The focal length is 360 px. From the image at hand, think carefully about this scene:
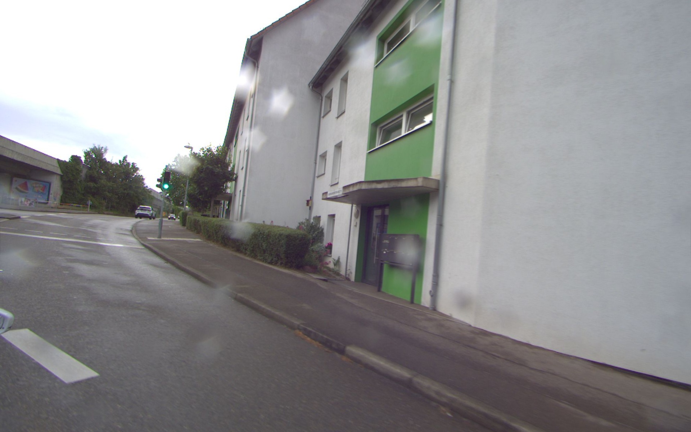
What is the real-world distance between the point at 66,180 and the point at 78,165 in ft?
11.3

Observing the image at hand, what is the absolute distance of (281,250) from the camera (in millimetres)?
10751

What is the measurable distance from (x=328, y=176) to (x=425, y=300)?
8494 millimetres

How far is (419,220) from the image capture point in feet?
27.0

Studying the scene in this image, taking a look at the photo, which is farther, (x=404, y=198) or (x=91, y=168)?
(x=91, y=168)

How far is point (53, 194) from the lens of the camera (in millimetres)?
46699

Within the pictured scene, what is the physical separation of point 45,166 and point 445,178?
53044 mm

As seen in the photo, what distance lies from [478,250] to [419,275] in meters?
1.88

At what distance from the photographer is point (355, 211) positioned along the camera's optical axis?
39.0 feet

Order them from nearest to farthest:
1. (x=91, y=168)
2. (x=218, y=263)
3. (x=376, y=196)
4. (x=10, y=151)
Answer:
1. (x=376, y=196)
2. (x=218, y=263)
3. (x=10, y=151)
4. (x=91, y=168)

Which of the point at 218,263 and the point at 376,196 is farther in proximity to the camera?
the point at 218,263

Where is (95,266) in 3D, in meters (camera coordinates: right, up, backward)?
(-5.59, -0.88, -7.88)

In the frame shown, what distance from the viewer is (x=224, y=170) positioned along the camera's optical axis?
22.4m

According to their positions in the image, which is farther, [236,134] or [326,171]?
[236,134]

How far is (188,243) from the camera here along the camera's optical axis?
15904 millimetres

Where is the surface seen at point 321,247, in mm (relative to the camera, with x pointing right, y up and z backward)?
(-1014, -831, -14014)

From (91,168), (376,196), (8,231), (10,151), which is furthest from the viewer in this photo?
(91,168)

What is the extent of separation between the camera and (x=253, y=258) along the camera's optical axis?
12.4m

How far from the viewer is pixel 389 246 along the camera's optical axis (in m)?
8.98

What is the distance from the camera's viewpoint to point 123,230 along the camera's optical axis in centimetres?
2031

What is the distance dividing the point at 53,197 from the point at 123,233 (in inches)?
1564

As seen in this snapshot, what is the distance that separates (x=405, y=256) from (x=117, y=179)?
74.9 metres

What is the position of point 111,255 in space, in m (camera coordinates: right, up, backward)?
(-6.72, -0.81, -10.13)
